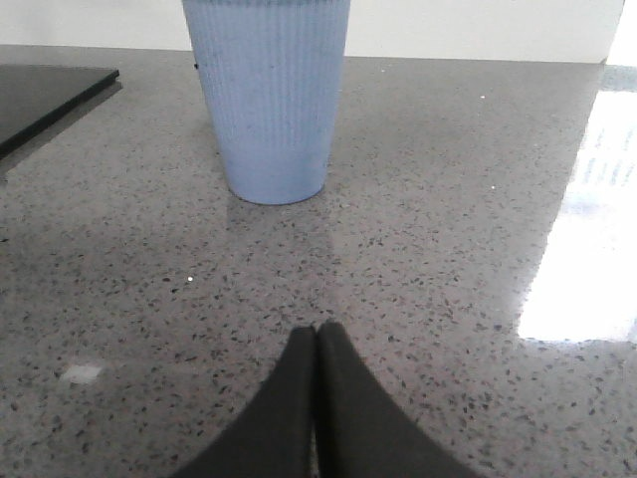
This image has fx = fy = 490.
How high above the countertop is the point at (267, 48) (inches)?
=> around 3.4 inches
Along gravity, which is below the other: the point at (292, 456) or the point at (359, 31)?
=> the point at (359, 31)
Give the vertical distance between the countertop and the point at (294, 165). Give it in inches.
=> around 1.0 inches
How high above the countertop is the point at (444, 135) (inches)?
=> around 0.0 inches
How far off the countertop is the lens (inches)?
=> around 5.4 inches
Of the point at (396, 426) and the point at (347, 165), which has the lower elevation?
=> the point at (347, 165)
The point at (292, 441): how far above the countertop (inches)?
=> around 3.0 inches
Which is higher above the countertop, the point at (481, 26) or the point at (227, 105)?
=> the point at (227, 105)
